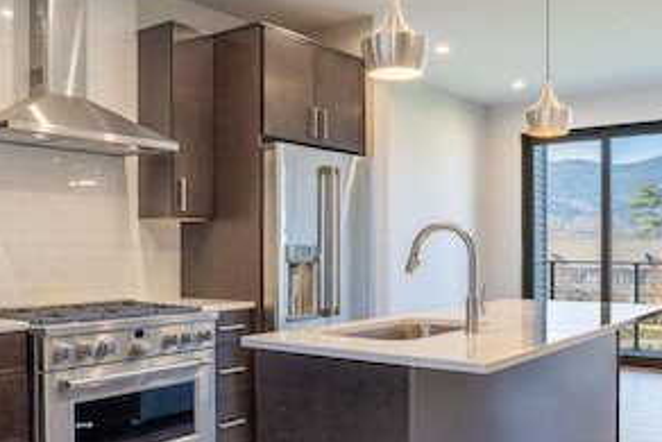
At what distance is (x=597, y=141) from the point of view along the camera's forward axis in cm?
726

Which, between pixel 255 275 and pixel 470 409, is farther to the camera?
pixel 255 275

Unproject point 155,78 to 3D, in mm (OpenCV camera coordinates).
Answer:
(-993, -802, 4261)

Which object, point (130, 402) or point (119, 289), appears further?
point (119, 289)

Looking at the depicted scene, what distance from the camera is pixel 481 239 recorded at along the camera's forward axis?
7.85 m

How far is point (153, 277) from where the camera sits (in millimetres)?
4384

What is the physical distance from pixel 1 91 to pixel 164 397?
5.63 feet

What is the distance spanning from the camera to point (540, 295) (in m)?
7.62

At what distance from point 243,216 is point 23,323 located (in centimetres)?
145

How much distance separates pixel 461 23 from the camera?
511 cm

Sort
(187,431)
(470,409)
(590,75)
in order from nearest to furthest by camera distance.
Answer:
(470,409), (187,431), (590,75)

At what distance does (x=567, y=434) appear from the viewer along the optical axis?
10.1 feet

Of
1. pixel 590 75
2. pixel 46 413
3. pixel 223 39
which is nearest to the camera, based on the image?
pixel 46 413

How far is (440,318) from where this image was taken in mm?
3045

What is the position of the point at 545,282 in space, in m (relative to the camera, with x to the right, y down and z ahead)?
(2.32, 0.67, 7.59)

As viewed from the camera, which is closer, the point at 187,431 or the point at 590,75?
the point at 187,431

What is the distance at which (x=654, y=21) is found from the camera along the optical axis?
195 inches

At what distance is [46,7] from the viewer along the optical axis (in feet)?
12.4

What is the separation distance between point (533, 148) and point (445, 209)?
4.33 ft

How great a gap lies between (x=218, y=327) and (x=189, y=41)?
5.46ft

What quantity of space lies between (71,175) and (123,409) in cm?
136

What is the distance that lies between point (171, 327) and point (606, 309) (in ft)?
6.89

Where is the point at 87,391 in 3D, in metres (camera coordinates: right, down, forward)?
(-1.06, 0.75, 3.16)
